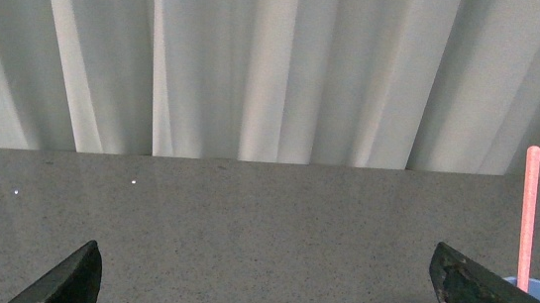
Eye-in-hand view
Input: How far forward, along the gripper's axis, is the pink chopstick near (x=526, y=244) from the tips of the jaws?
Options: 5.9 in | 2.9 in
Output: 5.9 in
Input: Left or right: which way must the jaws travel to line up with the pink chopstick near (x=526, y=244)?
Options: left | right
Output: right
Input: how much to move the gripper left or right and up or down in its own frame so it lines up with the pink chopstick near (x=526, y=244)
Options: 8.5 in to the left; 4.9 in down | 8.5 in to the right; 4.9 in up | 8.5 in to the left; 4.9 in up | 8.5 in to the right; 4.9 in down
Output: 8.5 in to the right; 4.9 in down
